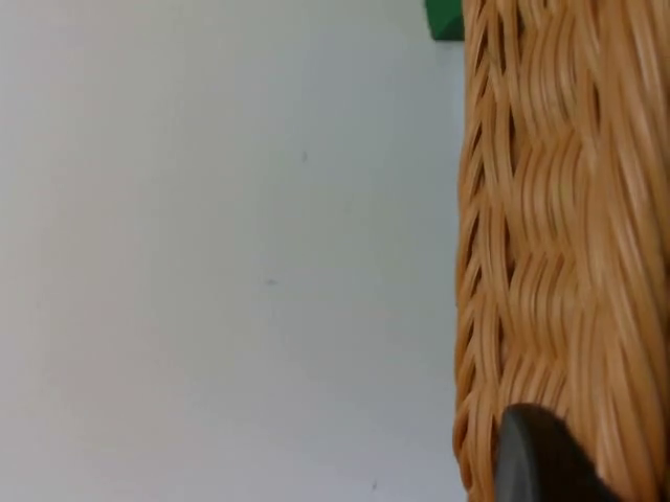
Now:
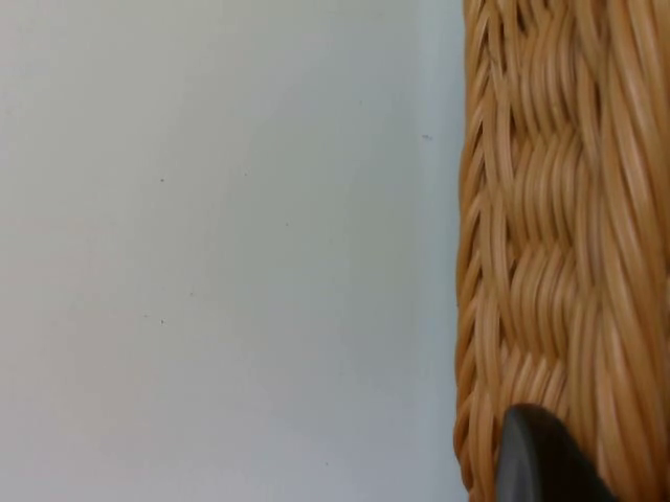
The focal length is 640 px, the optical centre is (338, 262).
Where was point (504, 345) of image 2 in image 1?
moved
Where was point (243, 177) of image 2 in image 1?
[43, 383]
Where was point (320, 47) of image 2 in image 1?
[124, 211]
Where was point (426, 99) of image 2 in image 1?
[268, 228]
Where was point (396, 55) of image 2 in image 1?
[222, 191]
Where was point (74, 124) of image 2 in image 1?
out of view
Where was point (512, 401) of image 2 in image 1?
moved
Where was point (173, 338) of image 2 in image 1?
out of view
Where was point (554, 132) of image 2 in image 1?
moved
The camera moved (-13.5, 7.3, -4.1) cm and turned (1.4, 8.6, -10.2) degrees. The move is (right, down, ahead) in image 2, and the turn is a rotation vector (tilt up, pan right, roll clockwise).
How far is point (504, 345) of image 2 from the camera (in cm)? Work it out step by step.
Match in image 1: it moved, so can't triangulate
Depth ≈ 13.8 cm
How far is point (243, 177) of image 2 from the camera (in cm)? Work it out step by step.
Match in image 1: (43, 383)
Lens distortion: small
With the camera's turn undone = (43, 383) rotated by (-1.4, -8.6, 10.2) degrees = (-105, 342)
Shift in x = -105 - 243 = -348 px
Pixels from centre = -105 - 338 = -443 px
Depth = (focal length × move right - pixels from centre × move ahead) / shift = (640 × (-13.5) - (-443) × (-4.1)) / (-348) = (-8640 - 1816.3) / (-348) = -10456.3 / (-348) = 30.0 cm
